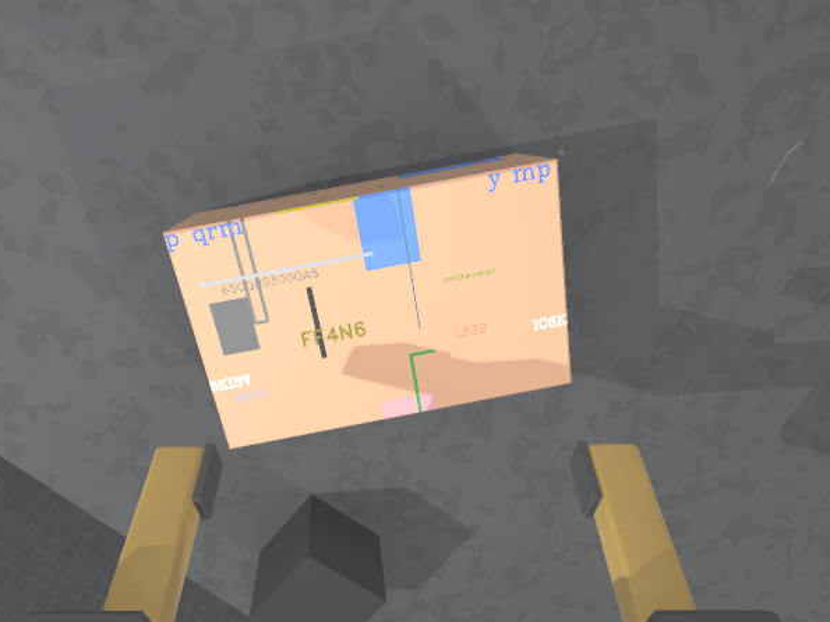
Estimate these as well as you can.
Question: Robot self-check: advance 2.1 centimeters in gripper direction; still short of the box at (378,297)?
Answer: Yes.

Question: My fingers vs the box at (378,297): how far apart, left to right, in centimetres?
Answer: 0.4 left

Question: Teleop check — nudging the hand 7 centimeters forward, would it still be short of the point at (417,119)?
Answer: Yes.

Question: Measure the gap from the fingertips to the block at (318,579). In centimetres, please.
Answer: 9.8

